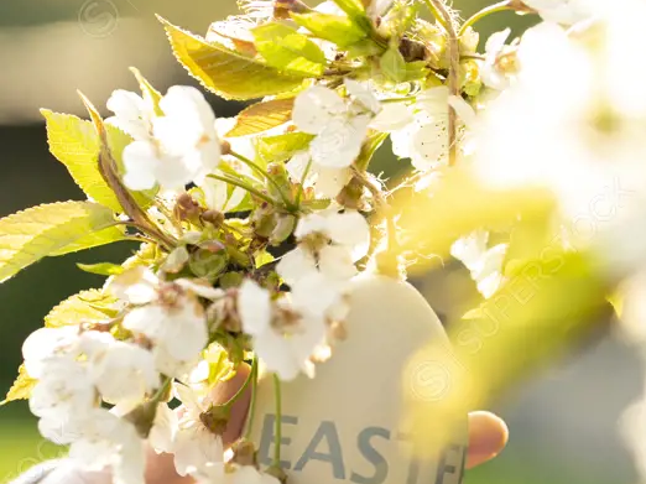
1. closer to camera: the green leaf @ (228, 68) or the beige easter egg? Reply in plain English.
The green leaf @ (228, 68) and the beige easter egg differ in depth, and the closer of them is the green leaf.
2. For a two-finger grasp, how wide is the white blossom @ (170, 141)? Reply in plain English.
Edge to edge, the white blossom @ (170, 141) spans 22 mm.
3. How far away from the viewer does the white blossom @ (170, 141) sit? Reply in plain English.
The depth of the white blossom @ (170, 141) is 363 mm.
